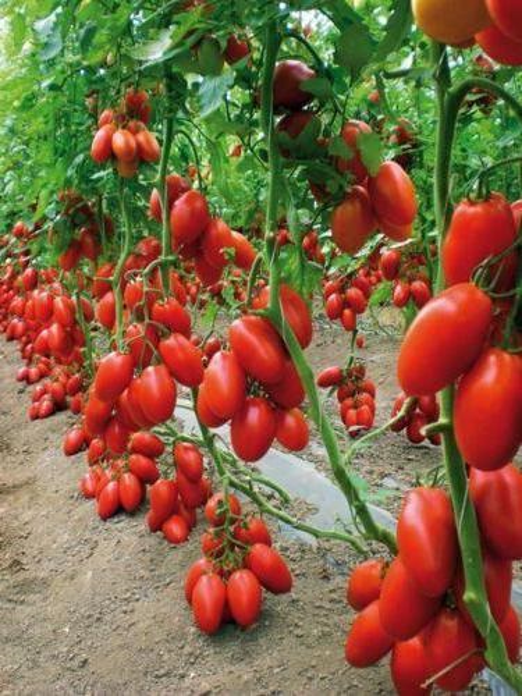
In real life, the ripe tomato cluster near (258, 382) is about 0.175 m long.
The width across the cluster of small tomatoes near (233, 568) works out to 0.136 m.
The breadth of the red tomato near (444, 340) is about 0.050 m.
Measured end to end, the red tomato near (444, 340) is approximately 0.086 m.
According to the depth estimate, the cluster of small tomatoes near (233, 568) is 1.500 m from the camera.
